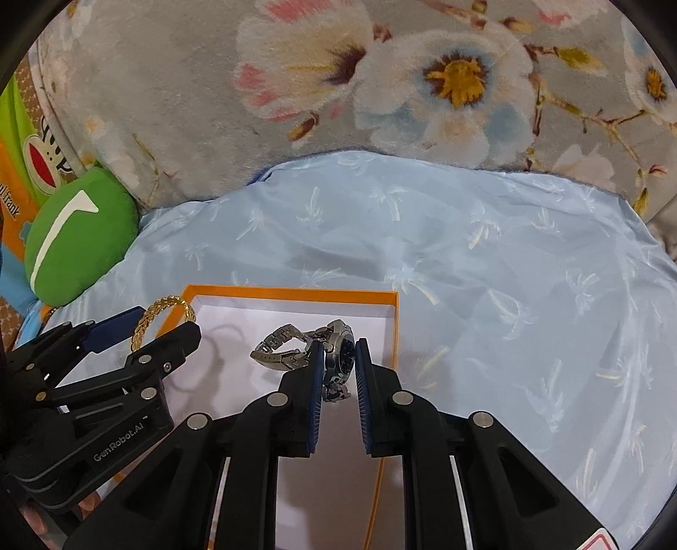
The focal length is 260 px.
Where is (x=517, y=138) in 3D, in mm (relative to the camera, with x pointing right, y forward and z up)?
(215, 227, 178)

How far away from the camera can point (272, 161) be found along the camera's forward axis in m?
0.342

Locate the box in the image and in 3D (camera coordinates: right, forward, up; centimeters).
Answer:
(296, 292), at (-3.6, 21.1, -0.7)

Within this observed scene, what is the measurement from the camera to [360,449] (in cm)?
14.4

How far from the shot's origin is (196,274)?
0.283m

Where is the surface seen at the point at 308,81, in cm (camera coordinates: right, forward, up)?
(-3.6, 23.0, 23.0)

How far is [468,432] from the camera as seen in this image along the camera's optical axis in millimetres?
61

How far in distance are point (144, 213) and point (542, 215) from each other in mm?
683

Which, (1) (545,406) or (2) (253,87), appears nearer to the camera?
(1) (545,406)

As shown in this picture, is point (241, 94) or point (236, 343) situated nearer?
point (236, 343)

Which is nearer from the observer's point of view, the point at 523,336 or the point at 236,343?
the point at 523,336

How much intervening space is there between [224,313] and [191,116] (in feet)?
0.943

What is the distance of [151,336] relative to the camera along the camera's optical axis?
0.760 feet

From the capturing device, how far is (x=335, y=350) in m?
0.116

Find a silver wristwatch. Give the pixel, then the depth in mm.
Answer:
[339, 359], 116 mm

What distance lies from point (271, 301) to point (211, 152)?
27.4 centimetres

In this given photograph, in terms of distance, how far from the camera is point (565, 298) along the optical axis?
0.548 feet

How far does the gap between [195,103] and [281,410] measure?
1.263 ft

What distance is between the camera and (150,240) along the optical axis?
33.8cm
